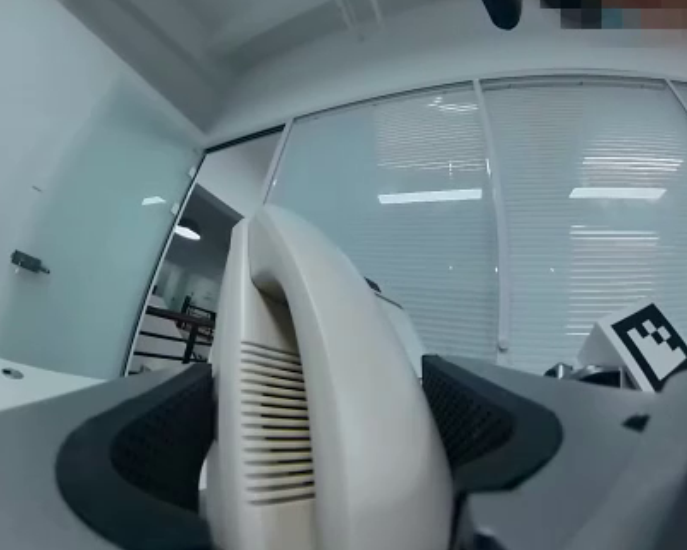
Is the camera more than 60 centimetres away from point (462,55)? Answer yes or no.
yes
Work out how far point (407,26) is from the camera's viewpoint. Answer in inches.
Roughly 48.8 inches from the viewpoint.
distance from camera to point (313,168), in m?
About 1.202 metres.
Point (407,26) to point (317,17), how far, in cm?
I get 76.6 centimetres.
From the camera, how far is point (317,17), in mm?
Roughly 1414 millimetres.
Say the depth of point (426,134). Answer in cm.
Close to 101.4 centimetres.
